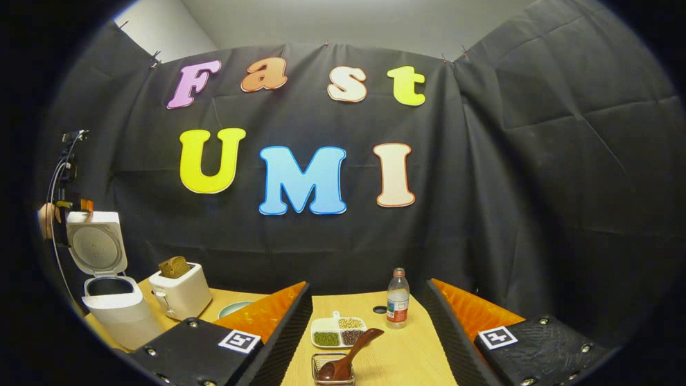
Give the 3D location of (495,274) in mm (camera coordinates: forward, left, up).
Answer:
(609, -532, -335)

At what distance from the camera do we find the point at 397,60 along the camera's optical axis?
3.274ft

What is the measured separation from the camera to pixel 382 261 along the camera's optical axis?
87.8cm

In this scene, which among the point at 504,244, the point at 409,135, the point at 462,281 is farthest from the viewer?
the point at 409,135

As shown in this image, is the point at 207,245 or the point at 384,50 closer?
the point at 207,245

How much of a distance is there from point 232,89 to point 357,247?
0.98 meters

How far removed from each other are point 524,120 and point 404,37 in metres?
1.21

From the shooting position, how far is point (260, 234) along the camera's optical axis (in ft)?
2.77

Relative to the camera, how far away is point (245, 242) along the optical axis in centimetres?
83.5

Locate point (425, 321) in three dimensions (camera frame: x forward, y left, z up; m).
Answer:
(0.532, -0.236, -0.440)

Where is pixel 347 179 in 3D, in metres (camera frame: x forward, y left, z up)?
(0.897, -0.018, 0.060)

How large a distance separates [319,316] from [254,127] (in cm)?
85.7

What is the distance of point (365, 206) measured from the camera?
35.17 inches

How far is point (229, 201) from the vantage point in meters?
0.84

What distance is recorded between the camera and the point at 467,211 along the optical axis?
830 mm

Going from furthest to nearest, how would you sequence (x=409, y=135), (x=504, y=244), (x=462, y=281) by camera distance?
1. (x=409, y=135)
2. (x=462, y=281)
3. (x=504, y=244)

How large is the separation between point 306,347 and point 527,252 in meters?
0.77

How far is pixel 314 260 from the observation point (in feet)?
2.81

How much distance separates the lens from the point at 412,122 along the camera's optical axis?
3.113 ft

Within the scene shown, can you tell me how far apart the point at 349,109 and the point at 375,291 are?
90.3 centimetres

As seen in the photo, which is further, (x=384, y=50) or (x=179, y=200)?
(x=384, y=50)

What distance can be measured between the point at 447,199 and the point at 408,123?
42.7 cm
